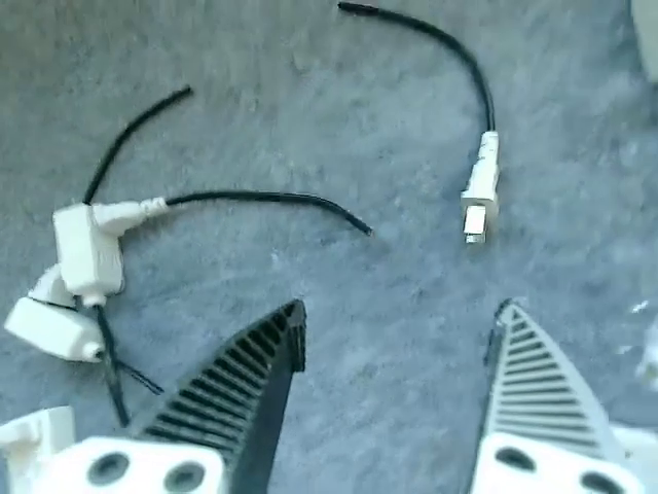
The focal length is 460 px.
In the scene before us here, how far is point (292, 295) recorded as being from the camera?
240mm

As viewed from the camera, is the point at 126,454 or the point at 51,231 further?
the point at 51,231

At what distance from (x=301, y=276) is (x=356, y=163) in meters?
0.07

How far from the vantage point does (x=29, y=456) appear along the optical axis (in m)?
0.24

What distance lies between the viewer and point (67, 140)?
1.016ft

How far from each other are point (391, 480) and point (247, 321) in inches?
4.03

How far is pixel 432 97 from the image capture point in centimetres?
24.1

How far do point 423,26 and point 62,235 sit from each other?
225 millimetres

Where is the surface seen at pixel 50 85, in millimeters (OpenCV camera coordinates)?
(-195, -113, 325)

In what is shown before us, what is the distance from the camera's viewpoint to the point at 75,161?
303mm

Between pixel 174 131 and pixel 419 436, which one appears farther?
pixel 174 131

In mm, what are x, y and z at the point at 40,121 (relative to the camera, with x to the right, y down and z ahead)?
(-199, -87, 321)

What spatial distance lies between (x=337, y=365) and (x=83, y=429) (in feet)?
0.49

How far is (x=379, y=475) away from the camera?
0.685ft

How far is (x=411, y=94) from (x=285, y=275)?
0.380ft

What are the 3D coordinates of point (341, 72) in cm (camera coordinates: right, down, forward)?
(0.7, -9.8, 25.9)

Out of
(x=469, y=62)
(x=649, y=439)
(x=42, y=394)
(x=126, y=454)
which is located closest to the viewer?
(x=126, y=454)

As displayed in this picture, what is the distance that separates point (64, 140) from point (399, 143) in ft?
0.74

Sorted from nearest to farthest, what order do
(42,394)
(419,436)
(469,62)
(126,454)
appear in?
(126,454)
(419,436)
(469,62)
(42,394)

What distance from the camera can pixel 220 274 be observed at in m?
0.26

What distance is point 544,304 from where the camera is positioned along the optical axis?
0.20 m

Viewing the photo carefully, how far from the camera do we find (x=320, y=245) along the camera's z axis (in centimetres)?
24.2

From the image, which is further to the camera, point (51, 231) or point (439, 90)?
point (51, 231)
